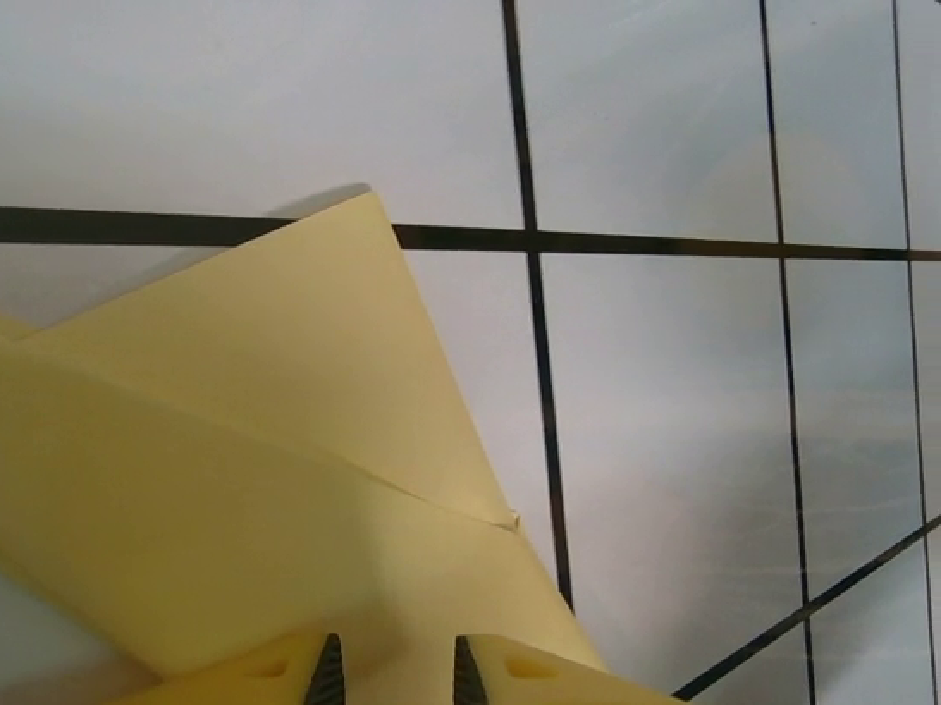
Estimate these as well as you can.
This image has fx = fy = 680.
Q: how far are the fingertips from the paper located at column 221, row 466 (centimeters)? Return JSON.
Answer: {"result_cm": 3.6}
